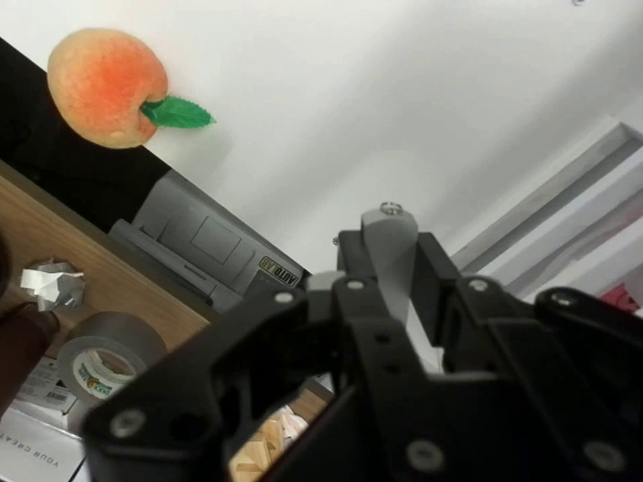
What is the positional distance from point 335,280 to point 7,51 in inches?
52.71

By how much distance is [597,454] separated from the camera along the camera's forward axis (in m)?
0.070

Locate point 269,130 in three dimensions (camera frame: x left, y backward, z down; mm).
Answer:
(38, -360, -82)

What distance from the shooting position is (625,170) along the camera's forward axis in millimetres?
286

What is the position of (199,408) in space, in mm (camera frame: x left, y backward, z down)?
(21, -84, 29)

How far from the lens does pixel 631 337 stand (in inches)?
4.25

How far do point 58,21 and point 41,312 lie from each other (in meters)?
0.310

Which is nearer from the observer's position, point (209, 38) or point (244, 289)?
point (209, 38)

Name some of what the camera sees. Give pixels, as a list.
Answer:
- small shiny ring [391, 207]

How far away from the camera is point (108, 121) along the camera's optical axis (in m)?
0.297

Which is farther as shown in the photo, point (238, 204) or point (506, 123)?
point (238, 204)

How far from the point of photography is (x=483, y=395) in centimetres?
9.2

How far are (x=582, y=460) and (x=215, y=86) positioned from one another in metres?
0.333

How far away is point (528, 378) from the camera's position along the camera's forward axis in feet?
0.286

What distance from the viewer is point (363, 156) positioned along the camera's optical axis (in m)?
0.362

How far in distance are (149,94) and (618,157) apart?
0.961 feet

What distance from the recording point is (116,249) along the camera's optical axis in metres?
0.534

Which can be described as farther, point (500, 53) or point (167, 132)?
point (167, 132)
